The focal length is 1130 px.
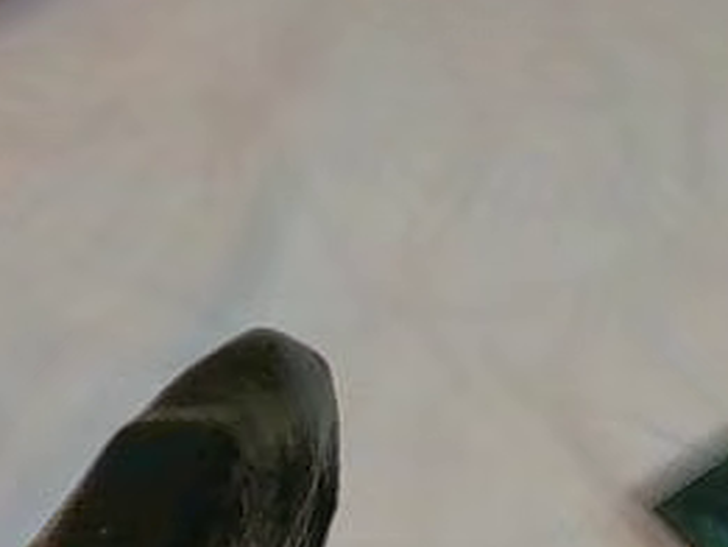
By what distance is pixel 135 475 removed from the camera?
0.249 feet

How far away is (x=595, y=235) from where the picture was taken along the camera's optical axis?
1.322 feet

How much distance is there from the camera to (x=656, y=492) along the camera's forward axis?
29.9cm

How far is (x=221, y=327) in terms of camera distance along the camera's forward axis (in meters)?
0.37

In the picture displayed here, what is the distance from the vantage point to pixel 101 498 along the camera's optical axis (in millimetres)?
74

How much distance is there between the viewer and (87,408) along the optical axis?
0.35 m

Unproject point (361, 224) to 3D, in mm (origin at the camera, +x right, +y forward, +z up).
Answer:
(0, 413, 17)

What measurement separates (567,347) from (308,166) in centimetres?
13.8

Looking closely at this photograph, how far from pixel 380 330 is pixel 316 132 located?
122 millimetres

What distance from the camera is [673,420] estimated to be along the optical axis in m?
0.33

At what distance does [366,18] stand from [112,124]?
0.14 m

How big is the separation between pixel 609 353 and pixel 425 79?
18.6cm

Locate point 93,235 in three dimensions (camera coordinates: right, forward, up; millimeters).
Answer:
(-91, 412, 13)

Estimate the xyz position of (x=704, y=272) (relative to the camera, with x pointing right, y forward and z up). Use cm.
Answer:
(11.8, 38.4, 0.0)

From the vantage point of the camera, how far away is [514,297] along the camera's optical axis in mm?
378

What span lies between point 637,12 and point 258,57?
7.26 inches

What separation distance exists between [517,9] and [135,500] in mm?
501

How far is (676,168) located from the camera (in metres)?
0.44
